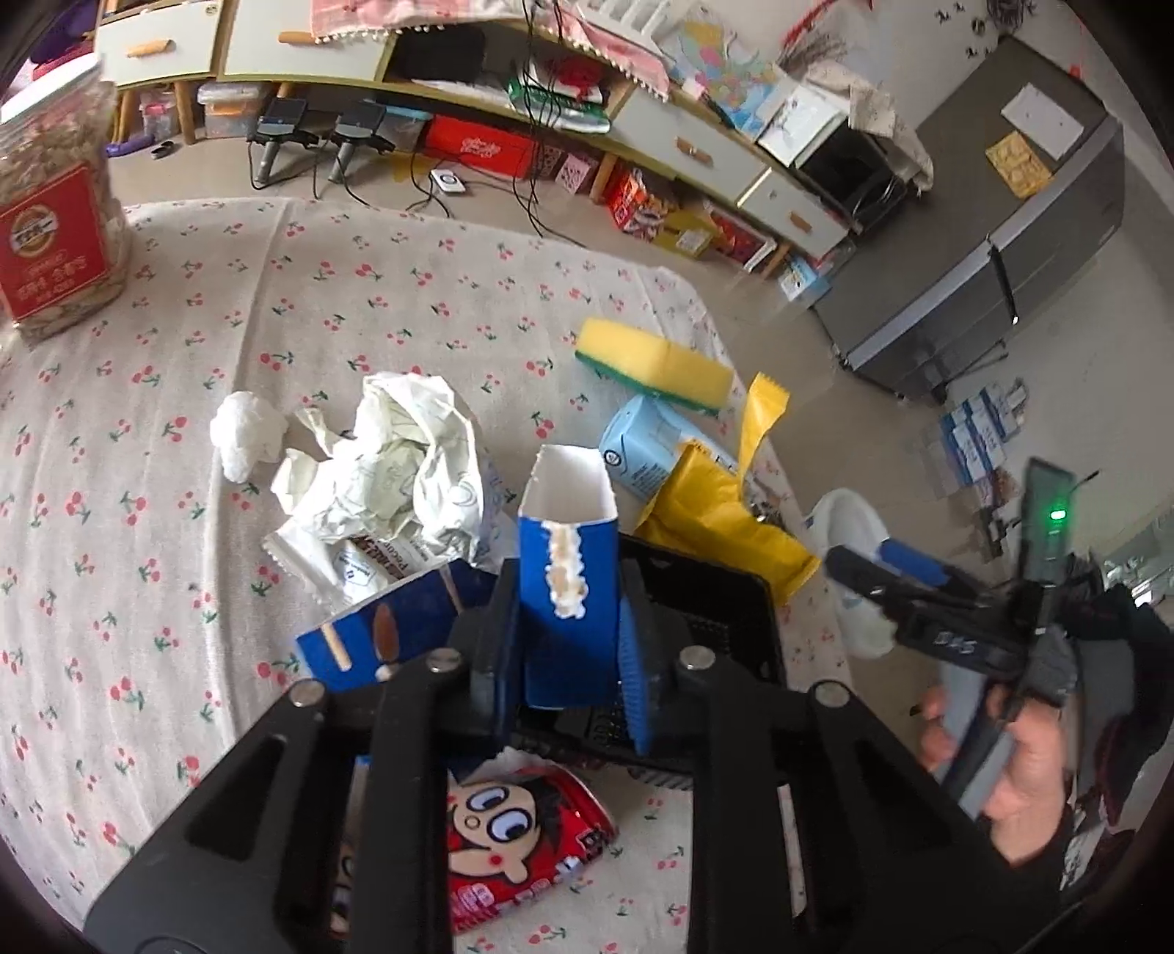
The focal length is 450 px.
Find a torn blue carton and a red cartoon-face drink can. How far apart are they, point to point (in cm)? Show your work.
Torn blue carton: at (585, 667), depth ~ 10.2 cm
Red cartoon-face drink can: at (523, 833), depth ~ 11.8 cm
Offset in the image plane ~ 8.2 cm
Depth offset = 11.8 - 10.2 = 1.6 cm
Total distance = sqrt(offset in the image plane**2 + depth offset**2) = sqrt(8.2**2 + 1.6**2) = 8.4 cm
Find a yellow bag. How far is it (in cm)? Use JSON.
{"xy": [698, 514], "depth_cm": 22.9}
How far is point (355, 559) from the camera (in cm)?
16.8
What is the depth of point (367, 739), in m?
0.062
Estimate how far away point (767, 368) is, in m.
1.117
